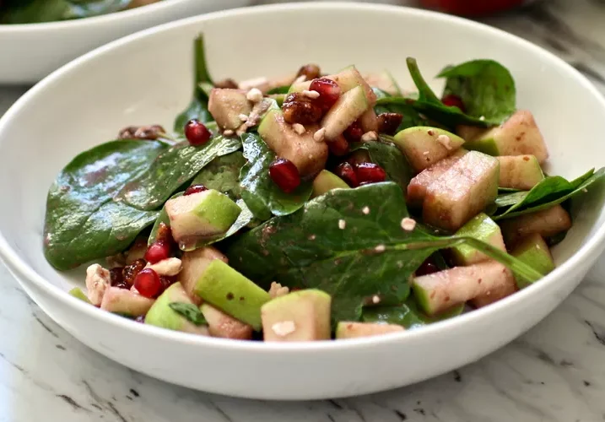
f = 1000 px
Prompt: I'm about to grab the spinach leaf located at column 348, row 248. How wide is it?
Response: 3.3 cm

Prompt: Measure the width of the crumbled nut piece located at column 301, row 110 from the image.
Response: 0.8 cm

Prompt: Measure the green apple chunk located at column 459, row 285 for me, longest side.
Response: 2.6 cm

